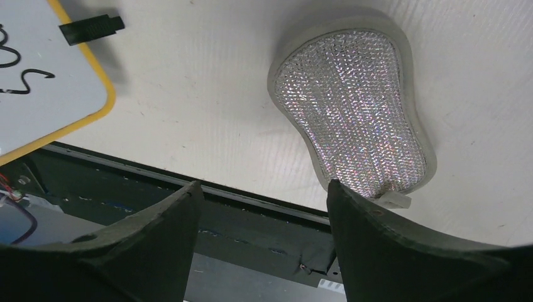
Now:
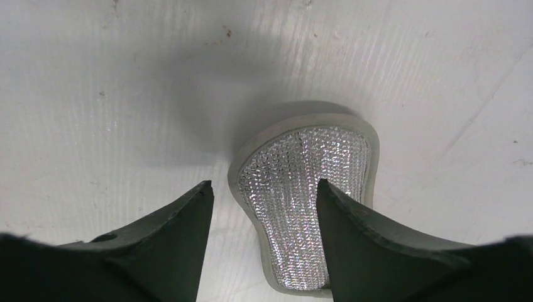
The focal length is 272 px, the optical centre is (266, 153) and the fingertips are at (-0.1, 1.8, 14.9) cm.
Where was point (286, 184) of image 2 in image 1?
[316, 91]
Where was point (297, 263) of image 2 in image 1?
[343, 170]
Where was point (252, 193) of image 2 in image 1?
[286, 100]
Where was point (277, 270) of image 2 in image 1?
[327, 176]
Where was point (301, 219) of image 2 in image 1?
[341, 127]
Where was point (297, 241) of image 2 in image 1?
[341, 148]
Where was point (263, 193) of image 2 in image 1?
[297, 100]
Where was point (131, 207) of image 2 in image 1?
[211, 99]
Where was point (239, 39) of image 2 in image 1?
out of view
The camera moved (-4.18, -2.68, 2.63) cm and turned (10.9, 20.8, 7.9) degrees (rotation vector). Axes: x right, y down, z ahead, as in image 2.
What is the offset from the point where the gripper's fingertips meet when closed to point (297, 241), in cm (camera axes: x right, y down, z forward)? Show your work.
In image 1: (341, 148)
Lens distortion: small
Without the rotation = (341, 148) rotated by (-10.9, -20.8, -7.9) degrees = (243, 197)
Disparity in x = 243 - 297 = -54 px
Pixels from centre = 243 - 266 = -23 px
Depth = (focal length × move right - pixels from centre × move ahead) / disparity = (272 × (-4.18) - (-23) × 2.63) / (-54) = (-1136.96 - (-60.49)) / (-54) = -1076.47 / (-54) = 19.9 cm
Right of the camera = (x - centre x) × depth / focal length = (297 - 266) × 19.9 / 272 = 2.3 cm
Down from the camera = (y - centre y) × depth / focal length = (241 - 153) × 19.9 / 272 = 6.4 cm
From the fingertips = (right, down, depth) - fingertips = (2.3, 6.4, 19.9) - (-0.1, 1.8, 14.9) = (2.4, 4.6, 5.0) cm
Between the fingers? no
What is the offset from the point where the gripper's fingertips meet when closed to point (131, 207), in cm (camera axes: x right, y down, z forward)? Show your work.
In image 1: (211, 99)
Lens distortion: small
Without the rotation = (211, 99) rotated by (-10.9, -20.8, -7.9) degrees = (92, 164)
Disparity in y = 164 - 207 = -43 px
Pixels from centre = 164 - 153 = 11 px
Depth = (focal length × move down - pixels from centre × move ahead) / disparity = (272 × (-2.68) - 11 × 2.63) / (-43) = (-728.96 - 28.93) / (-43) = -757.89 / (-43) = 17.6 cm
Right of the camera ≈ -8.9 cm
Down from the camera ≈ 3.5 cm
From the fingertips = (right, down, depth) - fingertips = (-8.9, 3.5, 17.6) - (-0.1, 1.8, 14.9) = (-8.8, 1.7, 2.7) cm
Between the fingers? no
